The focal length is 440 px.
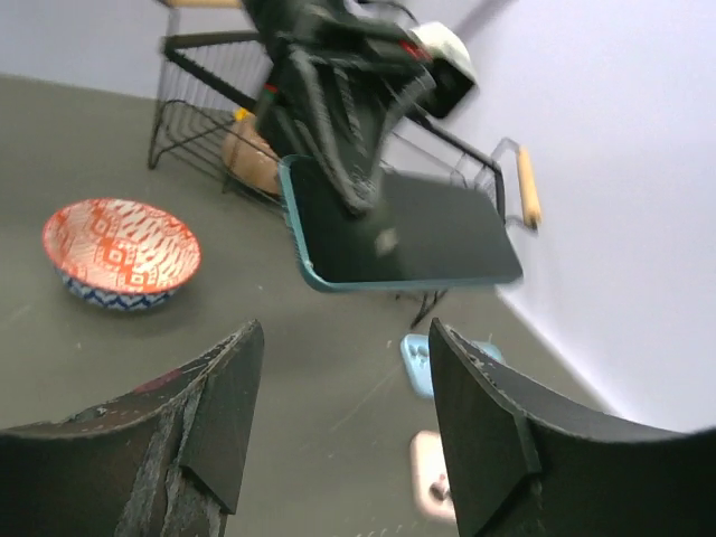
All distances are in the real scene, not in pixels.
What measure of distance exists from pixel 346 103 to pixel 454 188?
0.272 feet

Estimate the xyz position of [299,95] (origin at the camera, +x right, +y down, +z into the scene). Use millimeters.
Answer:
(-29, -86, 214)

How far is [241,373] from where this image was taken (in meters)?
0.117

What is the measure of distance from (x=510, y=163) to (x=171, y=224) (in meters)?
0.555

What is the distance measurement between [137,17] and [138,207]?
391mm

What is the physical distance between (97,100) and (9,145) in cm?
17.6

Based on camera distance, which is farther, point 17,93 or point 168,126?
point 168,126

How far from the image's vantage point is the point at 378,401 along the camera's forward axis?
441mm

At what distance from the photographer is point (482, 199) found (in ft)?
0.890

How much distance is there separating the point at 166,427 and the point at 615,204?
699 mm

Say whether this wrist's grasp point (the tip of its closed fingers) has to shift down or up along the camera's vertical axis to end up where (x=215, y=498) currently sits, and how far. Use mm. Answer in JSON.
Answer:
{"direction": "down", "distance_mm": 29}

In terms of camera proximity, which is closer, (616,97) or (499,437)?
(499,437)

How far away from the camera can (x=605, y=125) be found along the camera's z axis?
62.5 centimetres

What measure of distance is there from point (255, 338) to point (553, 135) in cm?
68.0

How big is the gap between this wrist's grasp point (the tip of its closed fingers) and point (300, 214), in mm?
68

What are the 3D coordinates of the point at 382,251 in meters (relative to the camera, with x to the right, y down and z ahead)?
(0.011, -0.010, 0.206)

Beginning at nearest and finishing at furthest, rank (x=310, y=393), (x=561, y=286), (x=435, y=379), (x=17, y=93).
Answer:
(x=435, y=379) < (x=310, y=393) < (x=17, y=93) < (x=561, y=286)

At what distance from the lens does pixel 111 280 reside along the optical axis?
0.384 meters

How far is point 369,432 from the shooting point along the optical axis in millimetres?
407

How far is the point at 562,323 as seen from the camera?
697 mm

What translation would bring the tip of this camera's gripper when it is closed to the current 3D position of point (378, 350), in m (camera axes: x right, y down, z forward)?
(0.027, 0.068, 0.346)

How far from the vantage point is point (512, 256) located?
25.6 centimetres

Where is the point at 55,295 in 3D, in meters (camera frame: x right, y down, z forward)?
(-0.251, 0.020, 0.360)

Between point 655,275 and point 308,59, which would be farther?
point 655,275

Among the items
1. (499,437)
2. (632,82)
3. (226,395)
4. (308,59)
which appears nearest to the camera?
(499,437)

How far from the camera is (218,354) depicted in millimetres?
110

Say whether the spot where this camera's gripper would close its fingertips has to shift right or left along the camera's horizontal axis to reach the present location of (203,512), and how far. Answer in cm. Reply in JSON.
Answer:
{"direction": "left", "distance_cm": 2.8}
